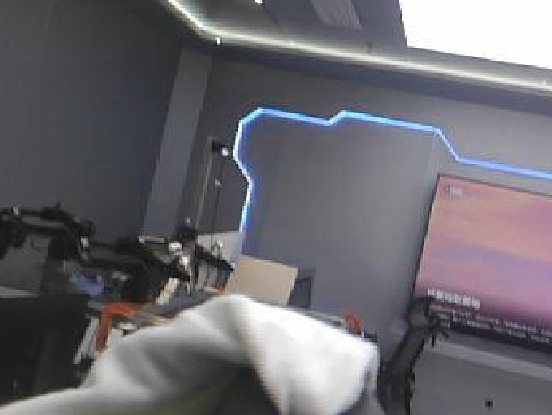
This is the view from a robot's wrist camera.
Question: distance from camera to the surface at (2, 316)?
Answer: Depth: 84.6 in.

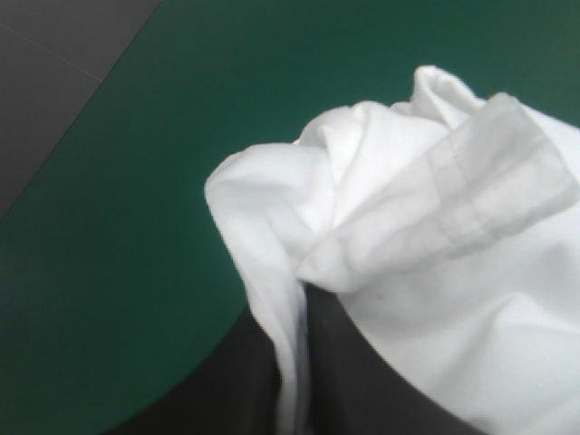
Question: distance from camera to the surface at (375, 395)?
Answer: Depth: 2.7 in.

